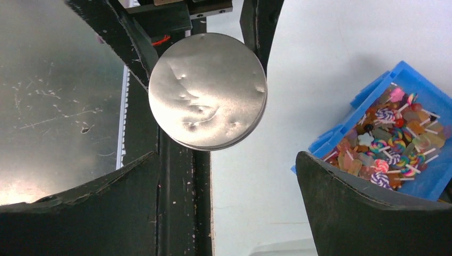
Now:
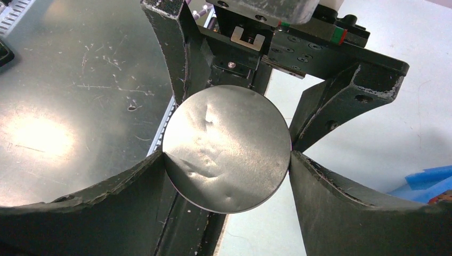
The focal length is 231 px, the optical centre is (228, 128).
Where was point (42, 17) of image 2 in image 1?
out of view
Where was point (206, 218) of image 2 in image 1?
[192, 203]
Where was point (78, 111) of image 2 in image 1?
[30, 152]
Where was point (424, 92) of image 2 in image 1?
[343, 26]
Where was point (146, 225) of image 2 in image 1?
on the gripper
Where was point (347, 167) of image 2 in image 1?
[300, 112]
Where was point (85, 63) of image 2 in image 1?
[19, 104]
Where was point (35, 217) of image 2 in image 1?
on the gripper
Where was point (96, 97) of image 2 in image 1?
[44, 133]
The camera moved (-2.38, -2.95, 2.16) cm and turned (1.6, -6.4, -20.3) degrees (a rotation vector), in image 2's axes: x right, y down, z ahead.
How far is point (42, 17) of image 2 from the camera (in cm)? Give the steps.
Match in image 1: out of view, so can't triangulate
Depth ≈ 45.0 cm
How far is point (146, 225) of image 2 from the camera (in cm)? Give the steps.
Match in image 1: it moves with the camera, so can't triangulate
Depth ≈ 11.3 cm
